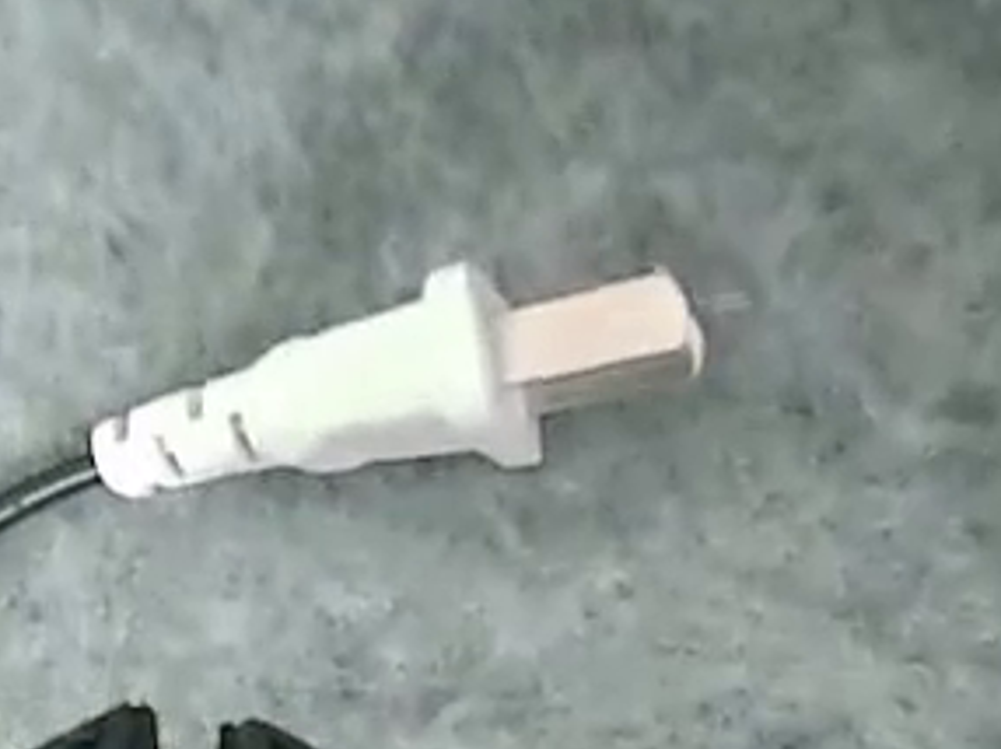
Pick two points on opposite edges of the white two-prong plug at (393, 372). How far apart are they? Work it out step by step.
True size ≈ 4.7 cm
Edges: (182, 390), (702, 348)
Size in pixels = √((702 - 182)² + (390 - 348)²) = 522 px
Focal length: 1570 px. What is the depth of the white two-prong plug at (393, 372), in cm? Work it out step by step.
Distance = focal length · true size / size in pixels = 1570 · 4.7 / 522 = 14.1 cm
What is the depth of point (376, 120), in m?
0.145
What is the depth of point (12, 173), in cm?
14.9
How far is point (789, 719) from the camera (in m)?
0.152
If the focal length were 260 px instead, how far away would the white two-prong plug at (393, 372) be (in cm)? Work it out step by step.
Distance = focal length · true size / size in pixels = 260 · 4.7 / 522 = 2.3 cm
